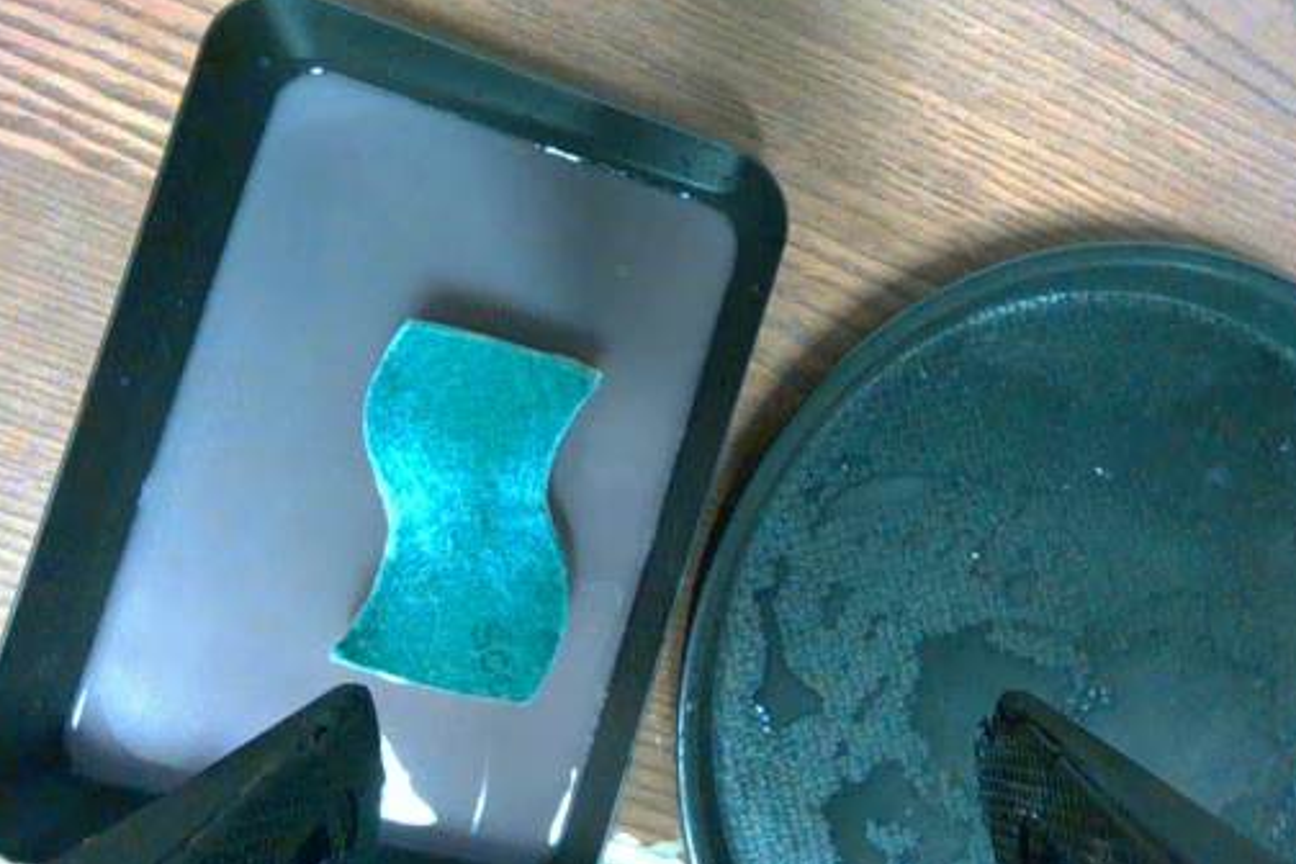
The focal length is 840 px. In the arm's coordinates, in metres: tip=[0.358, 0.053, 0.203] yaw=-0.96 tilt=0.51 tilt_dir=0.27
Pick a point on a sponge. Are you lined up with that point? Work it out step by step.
Sponge: at (474, 397)
Going straight down, the gripper lands at: (572, 545)
Error right in the picture: about -0.034 m
Error up in the picture: about 0.052 m
Picture right, in the arm's axes = (cos(yaw), sin(yaw)) = (cos(-0.96), sin(-0.96)) = (0.574, -0.819)
Picture up, in the arm's axes = (-sin(yaw), cos(yaw)) = (0.819, 0.574)
Move = error right * picture right + error up * picture up = -0.034 * (0.574, -0.819) + 0.052 * (0.819, 0.574) = (0.023, 0.058) m
Goal = tip + move = (0.358, 0.053) + (0.023, 0.058) = (0.381, 0.111) m
Distance to move = sqrt(0.023^2 + 0.058^2) = 0.062 m
Lined up (within 0.02 m)? 0.062 >= 0.02, so no
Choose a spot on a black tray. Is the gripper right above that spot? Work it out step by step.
Black tray: at (34, 806)
Going straight down, the gripper lands at: (572, 545)
Error right in the picture: about -0.165 m
Error up in the picture: about -0.076 m
Picture right, in the arm's axes = (cos(yaw), sin(yaw)) = (cos(-0.96), sin(-0.96)) = (0.574, -0.819)
Picture up, in the arm's axes = (-sin(yaw), cos(yaw)) = (0.819, 0.574)
Move = error right * picture right + error up * picture up = -0.165 * (0.574, -0.819) + (-0.076) * (0.819, 0.574) = (-0.157, 0.092) m
Goal = tip + move = (0.358, 0.053) + (-0.157, 0.092) = (0.201, 0.145) m
Distance to move = sqrt((-0.157)^2 + 0.092^2) = 0.182 m
Lined up (within 0.02 m)? 0.182 >= 0.02, so no
